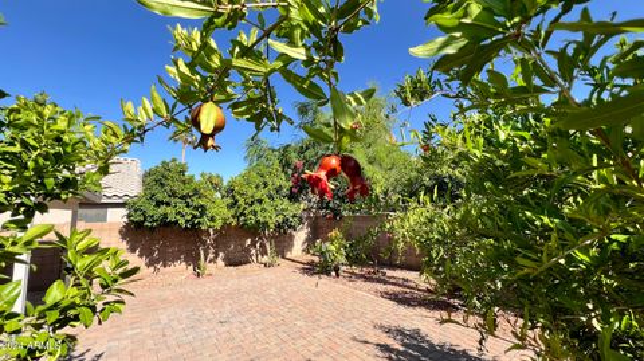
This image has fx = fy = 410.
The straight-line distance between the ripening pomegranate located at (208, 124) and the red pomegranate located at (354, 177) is 18.7 cm.
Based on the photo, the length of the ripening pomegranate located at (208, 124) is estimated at 5.3 cm.
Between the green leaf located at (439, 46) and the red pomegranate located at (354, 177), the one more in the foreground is the green leaf.
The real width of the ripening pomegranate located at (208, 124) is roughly 3.8 cm.
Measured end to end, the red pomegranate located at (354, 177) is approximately 5.4 cm.
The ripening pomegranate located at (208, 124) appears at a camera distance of 47.3 cm.
